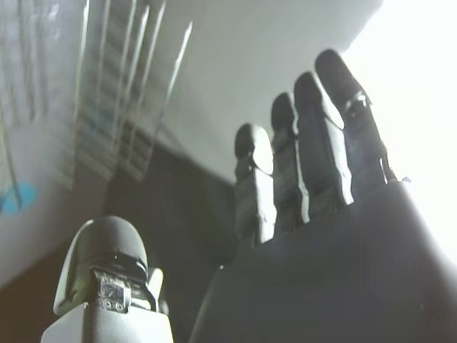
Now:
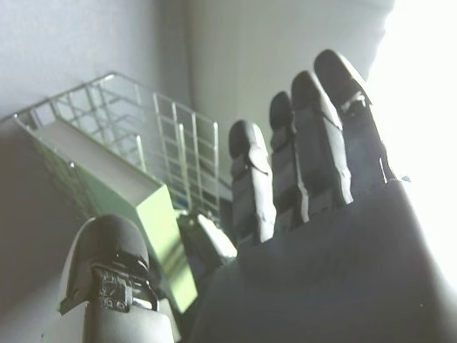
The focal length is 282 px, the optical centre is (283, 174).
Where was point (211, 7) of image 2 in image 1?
out of view
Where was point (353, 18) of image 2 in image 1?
out of view
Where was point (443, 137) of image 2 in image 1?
[390, 129]
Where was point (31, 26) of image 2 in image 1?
out of view
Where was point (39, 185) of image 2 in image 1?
out of view
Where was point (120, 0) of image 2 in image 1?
out of view
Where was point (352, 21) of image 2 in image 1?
out of view
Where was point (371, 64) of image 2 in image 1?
[354, 36]
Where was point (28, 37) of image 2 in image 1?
out of view
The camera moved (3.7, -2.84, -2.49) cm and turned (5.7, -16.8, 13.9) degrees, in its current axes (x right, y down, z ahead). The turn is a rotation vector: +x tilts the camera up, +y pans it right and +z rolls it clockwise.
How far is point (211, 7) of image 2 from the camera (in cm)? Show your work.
Match in image 1: out of view, so can't triangulate
Depth ≈ 37.5 cm
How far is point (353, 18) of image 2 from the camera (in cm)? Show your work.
Match in image 1: out of view, so can't triangulate
Depth ≈ 33.5 cm
